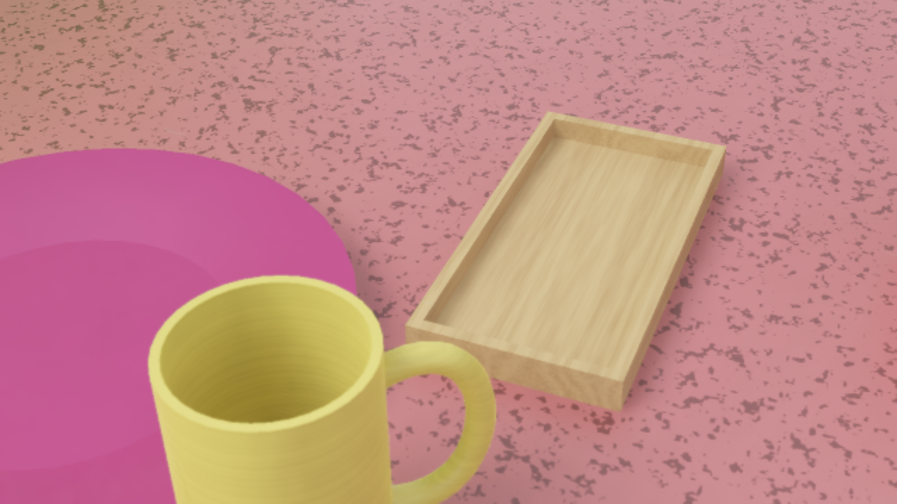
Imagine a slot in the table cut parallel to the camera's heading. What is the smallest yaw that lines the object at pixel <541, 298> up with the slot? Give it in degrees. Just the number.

23

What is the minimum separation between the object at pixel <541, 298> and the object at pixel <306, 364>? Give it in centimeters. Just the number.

7.2

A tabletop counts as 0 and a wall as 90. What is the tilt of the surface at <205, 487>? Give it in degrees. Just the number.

90

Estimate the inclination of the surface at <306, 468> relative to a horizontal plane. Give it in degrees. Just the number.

90

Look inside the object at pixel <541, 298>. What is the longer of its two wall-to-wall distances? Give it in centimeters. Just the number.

16.3

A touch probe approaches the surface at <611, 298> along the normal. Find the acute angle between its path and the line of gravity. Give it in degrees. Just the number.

0

